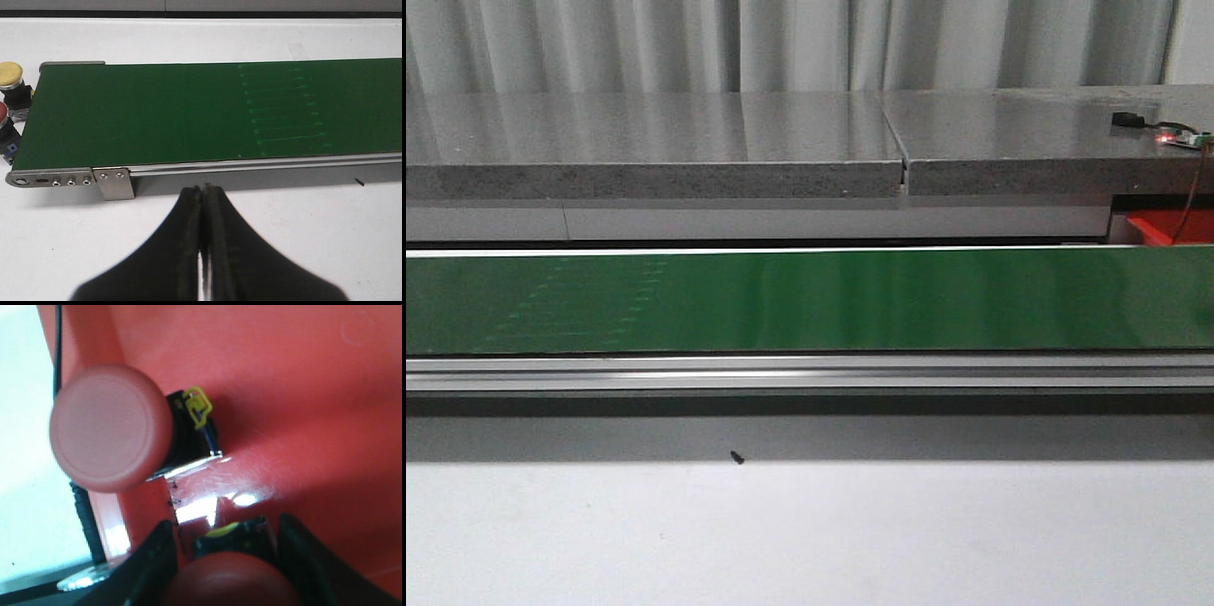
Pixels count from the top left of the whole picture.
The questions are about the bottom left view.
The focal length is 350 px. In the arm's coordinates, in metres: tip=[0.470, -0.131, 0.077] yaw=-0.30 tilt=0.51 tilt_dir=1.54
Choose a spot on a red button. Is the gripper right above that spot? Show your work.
Red button: pixel (230, 593)
Spot straight below the gripper: (232, 545)
Error right in the picture ≈ 0.003 m
Error up in the picture ≈ -0.009 m
Picture right, in the arm's axes = (cos(yaw), sin(yaw)) = (cos(-0.30), sin(-0.30)) = (0.955, -0.296)
Picture up, in the arm's axes = (-sin(yaw), cos(yaw)) = (0.296, 0.955)
Move = error right · picture right + error up · picture up = 0.003 · (0.955, -0.296) + (-0.009) · (0.296, 0.955) = (0.000, -0.009) m
Goal = tip + move = (0.470, -0.131) + (0.000, -0.009) = (0.470, -0.140) m
Distance to move = √(0.000² + (-0.009)²) = 0.009 m
Lined up (within 0.02 m)? 0.009 < 0.02, so yes
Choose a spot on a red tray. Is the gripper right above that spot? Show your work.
Red tray: pixel (340, 393)
Spot straight below the gripper: (232, 545)
Error right in the picture ≈ 0.045 m
Error up in the picture ≈ 0.063 m
Picture right, in the arm's axes = (cos(yaw), sin(yaw)) = (cos(-0.30), sin(-0.30)) = (0.955, -0.296)
Picture up, in the arm's axes = (-sin(yaw), cos(yaw)) = (0.296, 0.955)
Move = error right · picture right + error up · picture up = 0.045 · (0.955, -0.296) + 0.063 · (0.296, 0.955) = (0.062, 0.047) m
Goal = tip + move = (0.470, -0.131) + (0.062, 0.047) = (0.532, -0.084) m
Distance to move = √(0.062² + 0.047²) = 0.078 m
Lined up (within 0.02 m)? 0.078 ≥ 0.02, so no
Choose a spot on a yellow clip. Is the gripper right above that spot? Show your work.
Yellow clip: pixel (197, 407)
Spot straight below the gripper: (232, 545)
Error right in the picture ≈ -0.015 m
Error up in the picture ≈ 0.051 m
Picture right, in the arm's axes = (cos(yaw), sin(yaw)) = (cos(-0.30), sin(-0.30)) = (0.955, -0.296)
Picture up, in the arm's axes = (-sin(yaw), cos(yaw)) = (0.296, 0.955)
Move = error right · picture right + error up · picture up = -0.015 · (0.955, -0.296) + 0.051 · (0.296, 0.955) = (0.001, 0.053) m
Goal = tip + move = (0.470, -0.131) + (0.001, 0.053) = (0.471, -0.078) m
Distance to move = √(0.001² + 0.053²) = 0.053 m
Lined up (within 0.02 m)? 0.053 ≥ 0.02, so no
